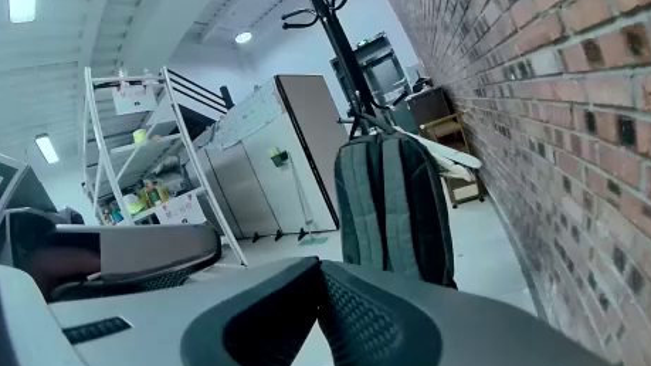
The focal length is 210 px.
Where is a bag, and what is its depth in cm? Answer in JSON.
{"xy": [394, 226], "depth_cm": 44.6}
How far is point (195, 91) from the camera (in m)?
3.952
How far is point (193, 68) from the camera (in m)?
4.451
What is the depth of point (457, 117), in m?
1.665
